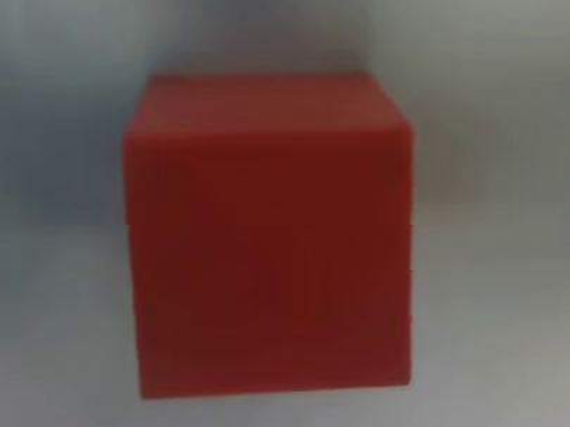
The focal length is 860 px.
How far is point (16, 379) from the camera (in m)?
0.179
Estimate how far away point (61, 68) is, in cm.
16.5
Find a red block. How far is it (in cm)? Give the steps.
Pixel: (268, 231)
Edge pixels: (129, 237), (410, 233)
Size in the image = sqrt((410 - 129)^2 + (237 - 233)^2) = 281 px
Real size ≈ 4.2 cm
Distance = focal length * real size / size in the image = 860 * 4.2 / 281 = 12.9 cm
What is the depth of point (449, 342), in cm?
18.2
